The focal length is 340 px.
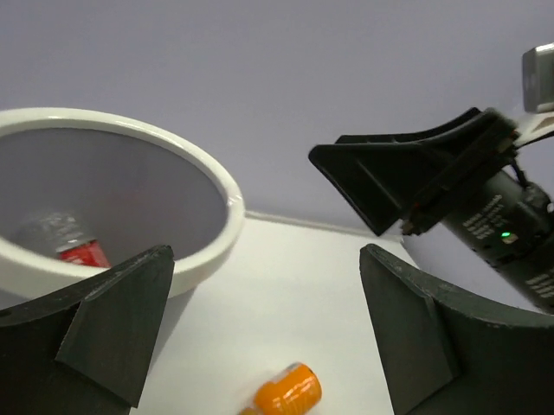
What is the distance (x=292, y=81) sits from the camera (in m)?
0.69

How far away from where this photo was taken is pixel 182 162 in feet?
1.35

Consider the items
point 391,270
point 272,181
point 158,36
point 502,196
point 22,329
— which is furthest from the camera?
point 272,181

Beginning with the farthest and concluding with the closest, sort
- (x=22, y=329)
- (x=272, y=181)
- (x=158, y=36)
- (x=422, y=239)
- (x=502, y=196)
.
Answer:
(x=422, y=239), (x=272, y=181), (x=158, y=36), (x=502, y=196), (x=22, y=329)

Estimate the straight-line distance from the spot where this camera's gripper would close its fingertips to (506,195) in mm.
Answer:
170

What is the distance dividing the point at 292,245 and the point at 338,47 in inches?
17.55

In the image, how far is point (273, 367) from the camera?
1.750 feet

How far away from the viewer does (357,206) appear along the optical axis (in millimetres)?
236

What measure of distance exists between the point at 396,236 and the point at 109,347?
110.2 cm

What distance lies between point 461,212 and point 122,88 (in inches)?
24.11

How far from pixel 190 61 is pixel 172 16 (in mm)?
77

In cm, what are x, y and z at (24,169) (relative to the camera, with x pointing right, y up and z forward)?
(-26.0, 4.3, 34.2)

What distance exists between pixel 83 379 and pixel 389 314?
0.09m

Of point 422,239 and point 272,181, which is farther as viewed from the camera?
point 422,239

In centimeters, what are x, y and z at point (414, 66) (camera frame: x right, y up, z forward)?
(29.4, 32.0, 73.4)

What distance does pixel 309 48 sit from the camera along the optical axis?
2.147 ft

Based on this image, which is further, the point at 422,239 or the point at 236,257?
the point at 422,239

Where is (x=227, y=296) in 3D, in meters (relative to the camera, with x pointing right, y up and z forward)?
(-0.095, -0.152, 0.614)

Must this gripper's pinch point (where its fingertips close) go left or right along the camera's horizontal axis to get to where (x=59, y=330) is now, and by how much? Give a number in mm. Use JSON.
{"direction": "left", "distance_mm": 43}

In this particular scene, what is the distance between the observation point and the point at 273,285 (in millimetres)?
685

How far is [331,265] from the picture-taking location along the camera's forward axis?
82.2cm

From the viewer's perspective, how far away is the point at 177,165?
1.364 ft

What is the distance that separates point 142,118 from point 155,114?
1.05 inches

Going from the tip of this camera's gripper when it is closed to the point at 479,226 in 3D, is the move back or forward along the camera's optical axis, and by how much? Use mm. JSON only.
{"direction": "forward", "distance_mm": 74}

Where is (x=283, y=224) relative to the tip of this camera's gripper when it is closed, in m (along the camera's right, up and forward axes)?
(0.016, -0.015, 0.737)

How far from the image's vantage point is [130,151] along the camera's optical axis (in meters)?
0.41

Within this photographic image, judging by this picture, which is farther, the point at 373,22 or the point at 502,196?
the point at 373,22
